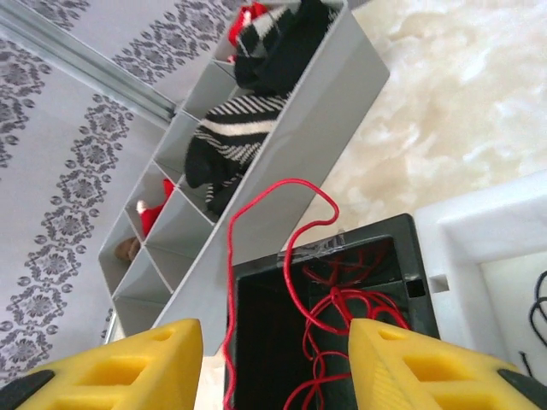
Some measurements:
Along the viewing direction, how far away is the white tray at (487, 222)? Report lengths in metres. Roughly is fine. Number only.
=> 0.14
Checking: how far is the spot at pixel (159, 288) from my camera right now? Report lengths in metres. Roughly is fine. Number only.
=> 0.33
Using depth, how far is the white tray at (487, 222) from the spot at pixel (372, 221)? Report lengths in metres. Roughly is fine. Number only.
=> 0.12
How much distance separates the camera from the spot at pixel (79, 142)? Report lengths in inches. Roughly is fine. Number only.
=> 21
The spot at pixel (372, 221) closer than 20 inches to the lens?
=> Yes.
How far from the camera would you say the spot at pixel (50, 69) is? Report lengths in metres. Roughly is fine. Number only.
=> 0.50
